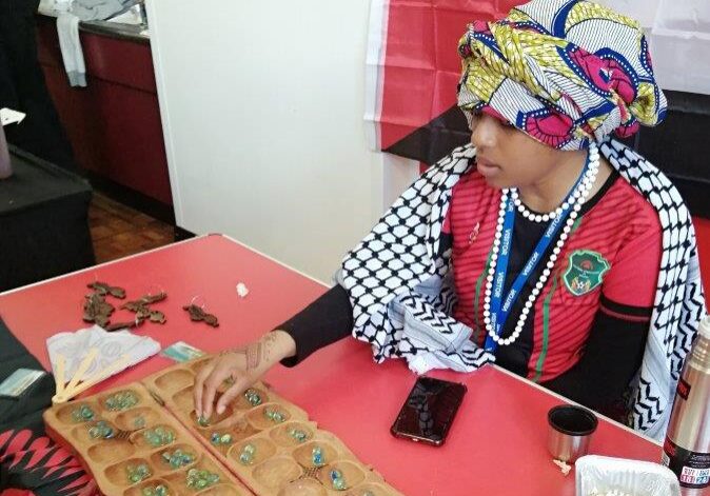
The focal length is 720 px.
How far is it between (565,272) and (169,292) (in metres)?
0.74

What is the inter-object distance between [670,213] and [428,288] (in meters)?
0.42

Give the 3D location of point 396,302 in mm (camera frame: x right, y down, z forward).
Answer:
(70, 93, 1210)

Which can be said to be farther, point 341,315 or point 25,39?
point 25,39

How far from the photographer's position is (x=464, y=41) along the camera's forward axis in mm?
1105

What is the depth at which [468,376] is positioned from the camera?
1129 mm

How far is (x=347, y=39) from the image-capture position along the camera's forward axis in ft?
7.19

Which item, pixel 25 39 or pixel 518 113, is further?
pixel 25 39

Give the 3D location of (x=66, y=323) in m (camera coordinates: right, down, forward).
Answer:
(-0.52, 0.14, 1.28)

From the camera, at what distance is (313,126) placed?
2451mm

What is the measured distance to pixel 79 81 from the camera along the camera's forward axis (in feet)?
12.1

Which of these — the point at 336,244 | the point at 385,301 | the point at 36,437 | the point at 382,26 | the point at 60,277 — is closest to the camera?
the point at 36,437

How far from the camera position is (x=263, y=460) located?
939 mm

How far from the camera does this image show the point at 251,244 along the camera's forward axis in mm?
2979

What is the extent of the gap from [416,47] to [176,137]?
57.8 inches

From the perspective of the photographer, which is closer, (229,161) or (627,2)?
(627,2)

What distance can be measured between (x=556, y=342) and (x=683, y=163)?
646 mm

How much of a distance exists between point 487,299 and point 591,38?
1.49 ft

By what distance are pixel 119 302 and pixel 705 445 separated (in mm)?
1009

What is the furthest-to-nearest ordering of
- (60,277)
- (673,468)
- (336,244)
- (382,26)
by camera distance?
(336,244), (382,26), (60,277), (673,468)

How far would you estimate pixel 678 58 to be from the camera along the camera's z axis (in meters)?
1.54

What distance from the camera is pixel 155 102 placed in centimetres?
329

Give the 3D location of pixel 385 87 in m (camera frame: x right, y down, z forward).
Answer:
(0.09, -0.47, 2.12)
